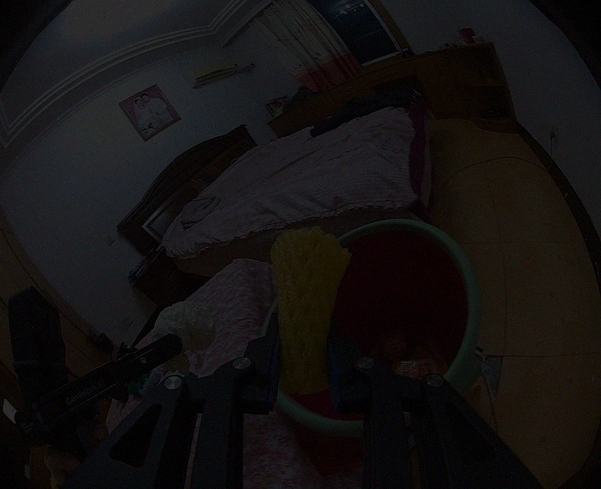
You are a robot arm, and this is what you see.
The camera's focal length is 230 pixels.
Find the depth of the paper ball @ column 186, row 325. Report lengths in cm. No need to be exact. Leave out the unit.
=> 17
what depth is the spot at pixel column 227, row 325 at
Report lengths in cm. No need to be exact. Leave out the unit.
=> 35
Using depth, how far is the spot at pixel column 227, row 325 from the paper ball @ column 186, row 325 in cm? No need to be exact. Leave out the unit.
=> 19
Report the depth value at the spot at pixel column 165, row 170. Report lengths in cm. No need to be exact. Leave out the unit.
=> 201
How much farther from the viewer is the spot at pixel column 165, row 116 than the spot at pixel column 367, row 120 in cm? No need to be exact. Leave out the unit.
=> 94
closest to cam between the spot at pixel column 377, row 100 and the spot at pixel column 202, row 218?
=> spot at pixel column 377, row 100
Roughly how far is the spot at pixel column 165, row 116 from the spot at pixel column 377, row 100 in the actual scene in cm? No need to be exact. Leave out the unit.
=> 232
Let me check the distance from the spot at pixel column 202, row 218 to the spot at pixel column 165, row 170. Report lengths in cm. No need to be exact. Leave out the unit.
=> 107
